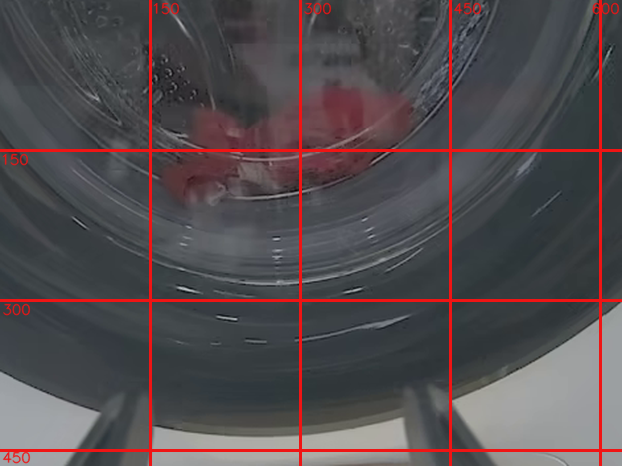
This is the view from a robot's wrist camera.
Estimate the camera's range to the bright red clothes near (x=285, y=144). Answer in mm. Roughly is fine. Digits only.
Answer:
412
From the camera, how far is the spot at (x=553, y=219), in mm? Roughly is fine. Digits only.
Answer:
328
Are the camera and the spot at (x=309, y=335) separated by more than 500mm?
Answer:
No
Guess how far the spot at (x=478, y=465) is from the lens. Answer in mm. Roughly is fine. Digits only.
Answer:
81
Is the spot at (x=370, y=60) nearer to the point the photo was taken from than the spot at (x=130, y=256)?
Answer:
No
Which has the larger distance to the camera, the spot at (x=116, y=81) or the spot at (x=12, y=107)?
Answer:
spot at (x=116, y=81)
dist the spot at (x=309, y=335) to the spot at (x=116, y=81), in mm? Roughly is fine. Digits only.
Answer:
180
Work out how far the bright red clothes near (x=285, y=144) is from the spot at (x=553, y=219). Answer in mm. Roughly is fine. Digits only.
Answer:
166
